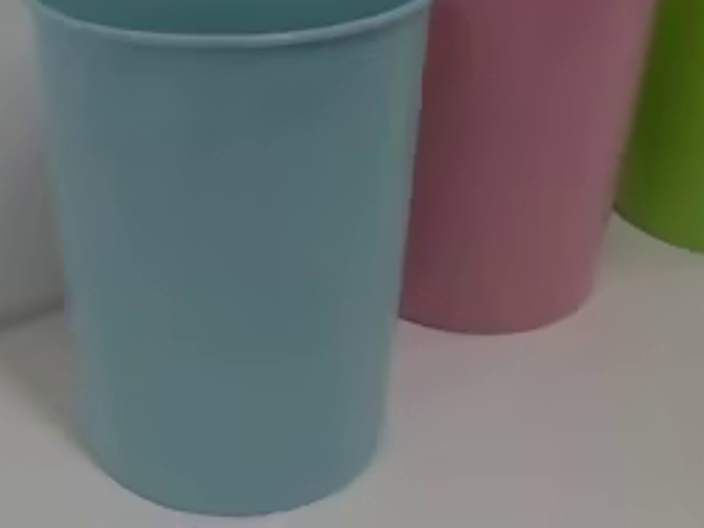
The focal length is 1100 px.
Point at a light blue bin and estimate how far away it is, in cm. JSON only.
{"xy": [230, 224], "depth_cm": 40.8}
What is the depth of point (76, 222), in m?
0.445
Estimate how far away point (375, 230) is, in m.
0.438
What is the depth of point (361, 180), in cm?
41.7
